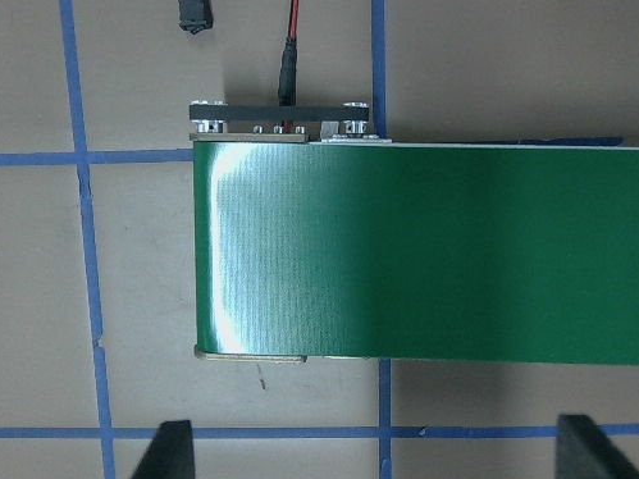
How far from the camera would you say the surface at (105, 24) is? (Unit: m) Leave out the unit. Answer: 0.453
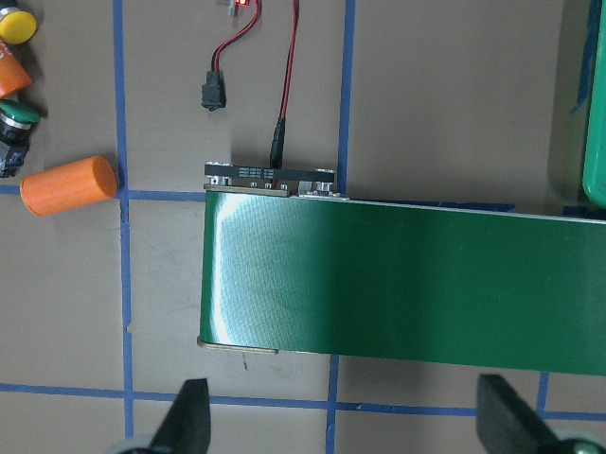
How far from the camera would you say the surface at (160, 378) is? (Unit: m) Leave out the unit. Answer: 0.516
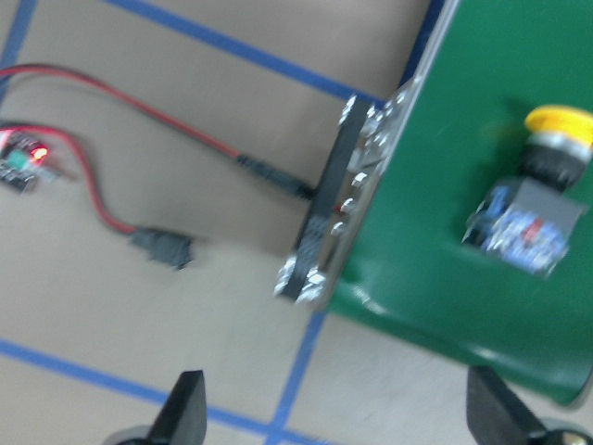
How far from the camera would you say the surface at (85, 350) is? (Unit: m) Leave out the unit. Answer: 0.286
